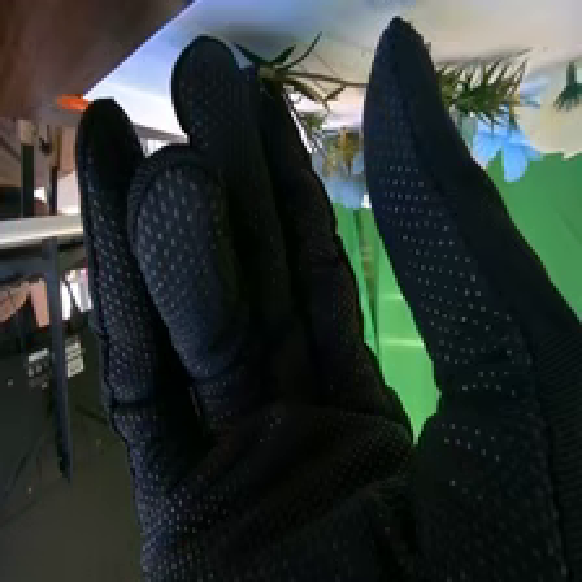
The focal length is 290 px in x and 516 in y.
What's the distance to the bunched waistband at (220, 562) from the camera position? I can't tell, because I don't see any bunched waistband.
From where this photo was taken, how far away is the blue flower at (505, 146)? 8 in, roughly.
